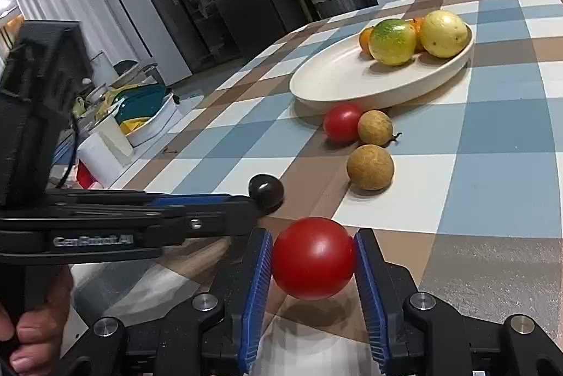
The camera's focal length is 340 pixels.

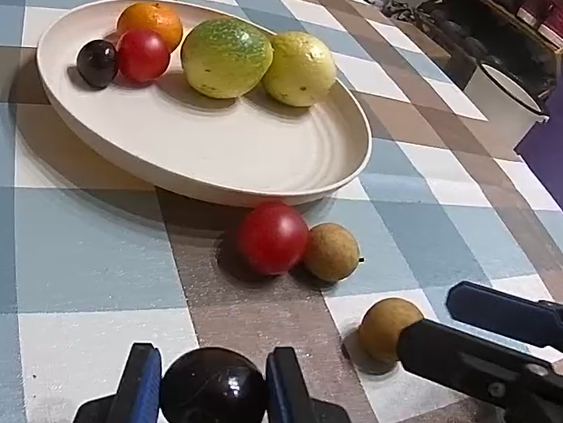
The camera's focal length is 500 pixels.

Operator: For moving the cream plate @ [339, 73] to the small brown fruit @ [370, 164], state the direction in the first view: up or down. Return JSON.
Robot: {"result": "down"}
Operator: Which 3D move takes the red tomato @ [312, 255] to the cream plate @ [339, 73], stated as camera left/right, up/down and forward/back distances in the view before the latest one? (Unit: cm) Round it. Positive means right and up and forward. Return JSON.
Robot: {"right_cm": 3, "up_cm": 12, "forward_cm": 24}
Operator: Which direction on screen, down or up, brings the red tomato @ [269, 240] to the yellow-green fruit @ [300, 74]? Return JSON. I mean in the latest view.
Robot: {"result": "up"}
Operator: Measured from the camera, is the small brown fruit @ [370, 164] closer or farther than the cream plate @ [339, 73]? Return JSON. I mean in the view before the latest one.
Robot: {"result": "closer"}
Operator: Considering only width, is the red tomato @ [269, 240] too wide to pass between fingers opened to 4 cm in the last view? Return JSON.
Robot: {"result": false}
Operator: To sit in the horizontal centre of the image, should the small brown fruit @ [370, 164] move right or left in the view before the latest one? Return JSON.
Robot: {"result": "left"}
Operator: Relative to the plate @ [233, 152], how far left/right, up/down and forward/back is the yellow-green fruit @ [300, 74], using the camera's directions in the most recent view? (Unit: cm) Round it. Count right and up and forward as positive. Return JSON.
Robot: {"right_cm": 4, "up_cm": 5, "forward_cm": 2}
